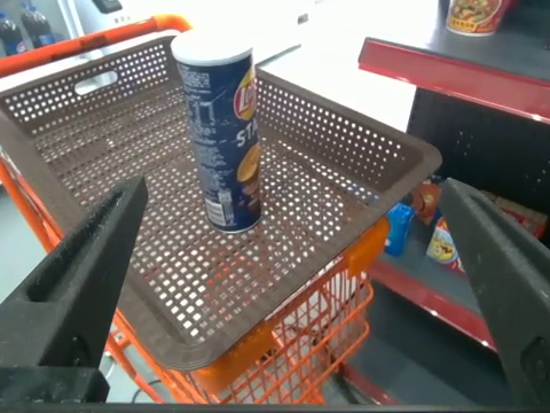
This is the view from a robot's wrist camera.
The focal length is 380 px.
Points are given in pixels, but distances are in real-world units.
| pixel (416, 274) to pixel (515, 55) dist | 0.437 m |
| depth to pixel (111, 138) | 0.593 m |
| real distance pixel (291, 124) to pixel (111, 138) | 0.282 m |
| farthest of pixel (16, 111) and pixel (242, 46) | pixel (16, 111) |
